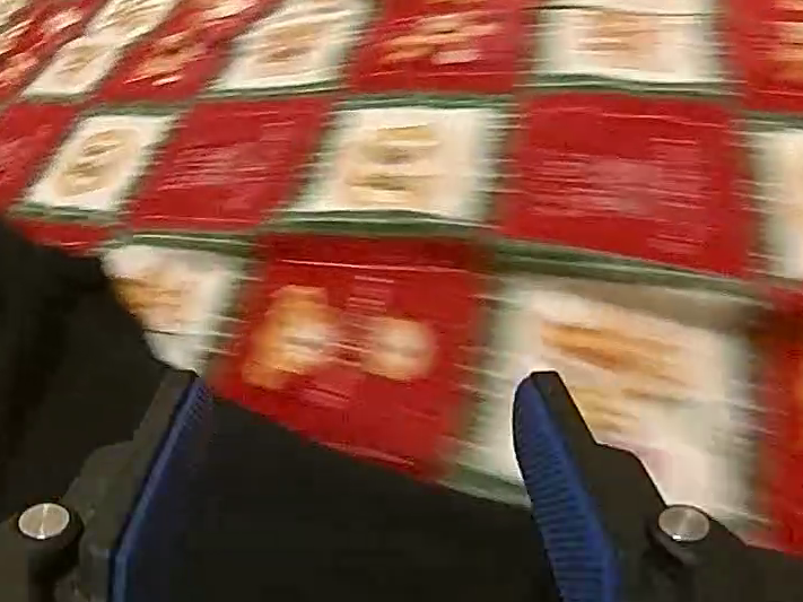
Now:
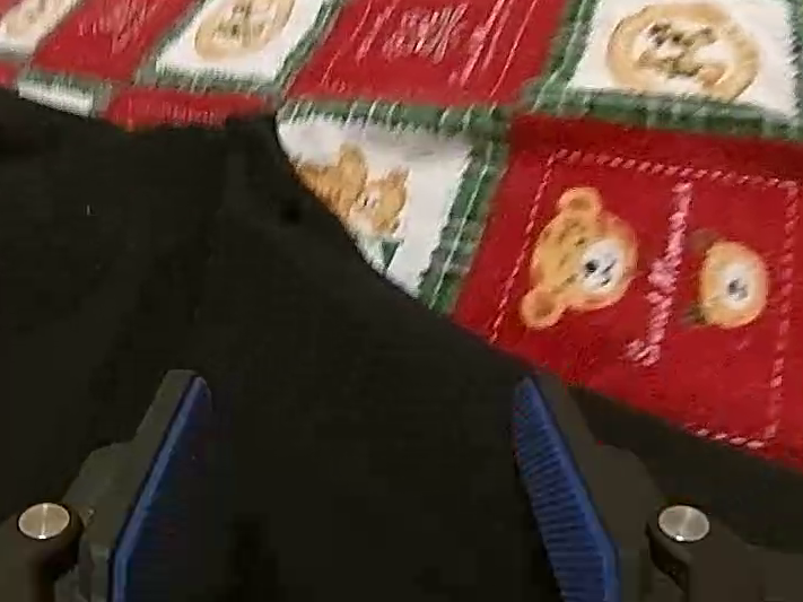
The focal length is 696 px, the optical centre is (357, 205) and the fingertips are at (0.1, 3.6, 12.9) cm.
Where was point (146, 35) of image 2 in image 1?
[22, 173]
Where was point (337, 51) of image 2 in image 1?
[153, 187]
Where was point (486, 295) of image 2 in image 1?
[233, 367]
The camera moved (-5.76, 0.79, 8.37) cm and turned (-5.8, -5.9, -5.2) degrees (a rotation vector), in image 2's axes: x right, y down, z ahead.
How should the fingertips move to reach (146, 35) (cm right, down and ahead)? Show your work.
In image 1: (22, 173)
Lens distortion: too large to triangulate
Depth by eye ≈ 33.5 cm
Right of the camera ≈ -10.7 cm
Down from the camera ≈ -8.7 cm
Offset = (right, down, depth) - fingertips = (-10.7, -8.7, 33.5) - (0.1, 3.6, 12.9) = (-10.8, -12.3, 20.6) cm
Would closing now pinch that exact spot? no
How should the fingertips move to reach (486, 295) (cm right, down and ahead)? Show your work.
In image 1: (233, 367)
Lens distortion: small
With the camera's turn undone = (233, 367) rotated by (5.8, 5.9, 5.2) degrees = (297, 284)
Disparity in x = 297 - 486 = -189 px
Pixels from centre = 297 - 357 = -60 px
Depth = (focal length × move right - pixels from centre × move ahead) / disparity = (696 × (-5.76) - (-60) × 8.37) / (-189) = (-4008.96 - (-502.2)) / (-189) = -3506.76 / (-189) = 18.6 cm
Right of the camera = (x - centre x) × depth / focal length = (486 - 357) × 18.6 / 696 = 3.4 cm
Down from the camera = (y - centre y) × depth / focal length = (295 - 205) × 18.6 / 696 = 2.4 cm
Offset = (right, down, depth) - fingertips = (3.4, 2.4, 18.6) - (0.1, 3.6, 12.9) = (3.3, -1.2, 5.7) cm
Would closing now pinch that exact spot? no
